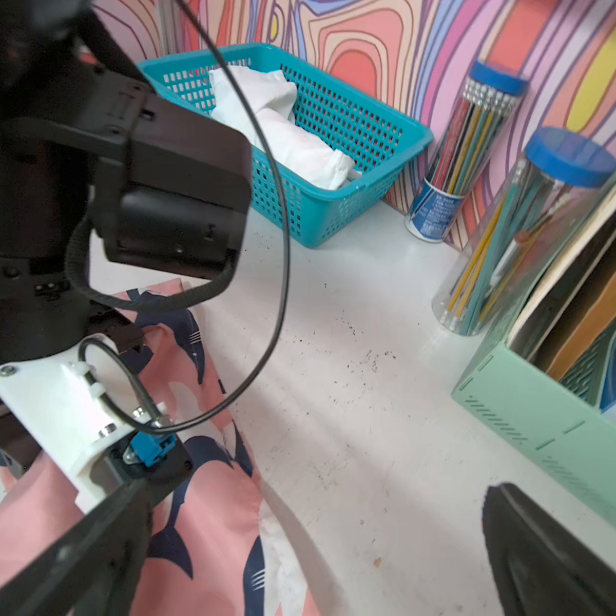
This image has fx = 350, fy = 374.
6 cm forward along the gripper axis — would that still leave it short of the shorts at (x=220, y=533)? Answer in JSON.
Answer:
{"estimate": true}
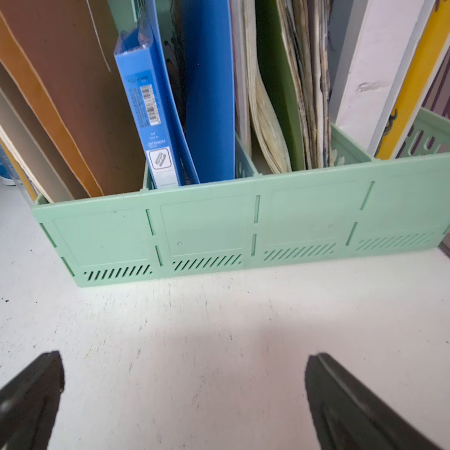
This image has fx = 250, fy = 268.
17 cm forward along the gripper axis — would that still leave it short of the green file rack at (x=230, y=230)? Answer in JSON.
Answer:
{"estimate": false}
